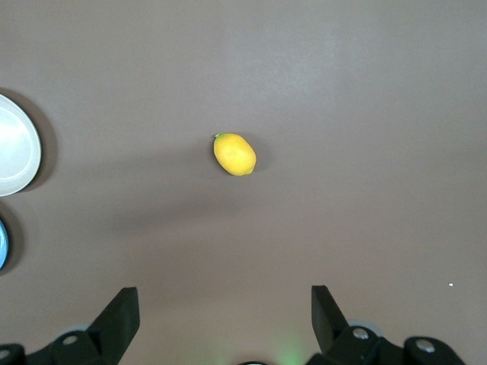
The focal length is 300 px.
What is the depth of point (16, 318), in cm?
66.1
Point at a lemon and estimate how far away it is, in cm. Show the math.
Location: (236, 156)
Endpoints: (214, 154), (255, 154)
Size in pixels = 255 - 214 = 41 px
Actual size ≈ 7.3 cm
Distance from the camera = focal length × actual size / size in pixels = 300 × 7.3 / 41 = 53.4 cm
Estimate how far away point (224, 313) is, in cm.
67.1
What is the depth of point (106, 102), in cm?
54.9
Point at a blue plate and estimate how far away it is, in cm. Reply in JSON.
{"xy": [4, 239], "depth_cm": 59.1}
